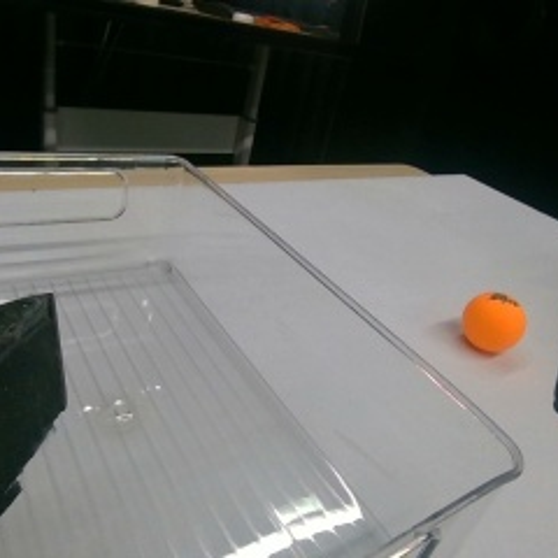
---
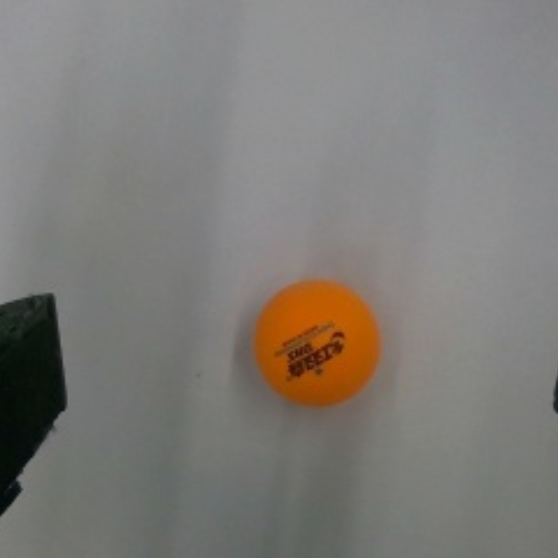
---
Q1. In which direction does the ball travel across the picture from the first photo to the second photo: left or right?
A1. left

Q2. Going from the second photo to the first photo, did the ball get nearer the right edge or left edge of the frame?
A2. right edge

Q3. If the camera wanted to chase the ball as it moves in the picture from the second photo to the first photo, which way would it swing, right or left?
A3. right

